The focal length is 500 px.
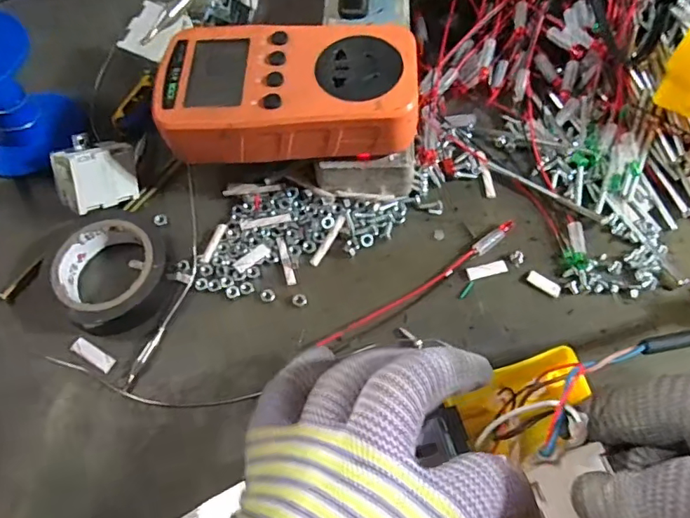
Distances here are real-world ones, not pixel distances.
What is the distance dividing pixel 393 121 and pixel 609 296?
14.5cm

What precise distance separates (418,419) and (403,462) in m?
0.015

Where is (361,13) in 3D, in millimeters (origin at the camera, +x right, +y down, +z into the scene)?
(10, -149, 306)

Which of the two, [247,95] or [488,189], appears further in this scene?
[488,189]

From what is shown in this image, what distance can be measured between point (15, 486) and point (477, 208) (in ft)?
0.879

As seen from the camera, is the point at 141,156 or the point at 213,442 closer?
the point at 213,442

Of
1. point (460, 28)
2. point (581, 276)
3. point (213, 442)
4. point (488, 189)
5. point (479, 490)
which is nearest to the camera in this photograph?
point (479, 490)

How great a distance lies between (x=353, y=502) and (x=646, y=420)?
10.0cm

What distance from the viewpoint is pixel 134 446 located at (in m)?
0.236

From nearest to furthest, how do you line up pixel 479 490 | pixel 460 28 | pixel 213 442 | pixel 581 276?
1. pixel 479 490
2. pixel 213 442
3. pixel 581 276
4. pixel 460 28

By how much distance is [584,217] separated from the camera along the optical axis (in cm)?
28.0

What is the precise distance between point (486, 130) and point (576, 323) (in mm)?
128

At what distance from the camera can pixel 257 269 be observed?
0.272 metres

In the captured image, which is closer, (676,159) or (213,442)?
(213,442)

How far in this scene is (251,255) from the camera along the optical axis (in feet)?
0.904

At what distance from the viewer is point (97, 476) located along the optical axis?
23.3 cm

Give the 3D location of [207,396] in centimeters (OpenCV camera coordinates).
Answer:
(-6.7, 6.7, 24.6)

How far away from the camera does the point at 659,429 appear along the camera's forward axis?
0.164 metres

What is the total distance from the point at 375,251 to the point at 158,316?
0.393ft

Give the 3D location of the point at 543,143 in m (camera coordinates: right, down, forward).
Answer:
(0.118, -0.069, 0.300)

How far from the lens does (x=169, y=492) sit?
22.9 cm

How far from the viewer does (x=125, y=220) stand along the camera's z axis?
267 mm

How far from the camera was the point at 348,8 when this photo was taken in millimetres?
303
